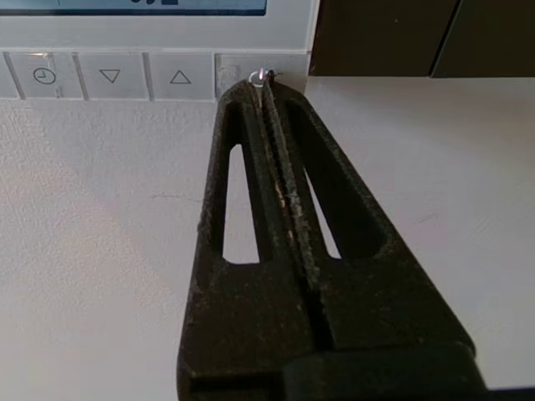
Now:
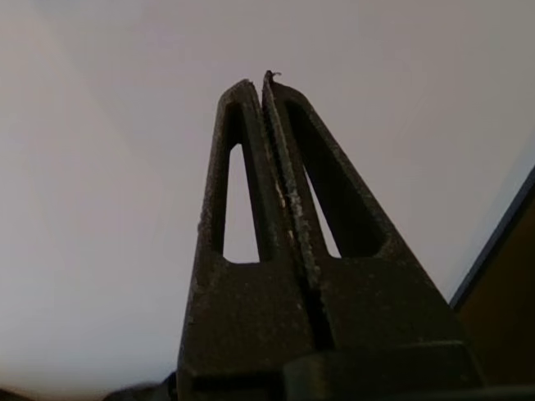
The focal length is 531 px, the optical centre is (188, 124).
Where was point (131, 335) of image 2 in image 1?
out of view
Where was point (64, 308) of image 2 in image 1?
out of view
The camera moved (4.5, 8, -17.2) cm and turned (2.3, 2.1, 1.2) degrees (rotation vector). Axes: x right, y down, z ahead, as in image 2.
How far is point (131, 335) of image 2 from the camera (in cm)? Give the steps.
Match in image 1: out of view, so can't triangulate
Depth by eye ≈ 51.5 cm
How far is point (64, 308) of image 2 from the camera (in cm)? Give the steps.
Match in image 1: out of view, so can't triangulate
Depth by eye ≈ 48.8 cm
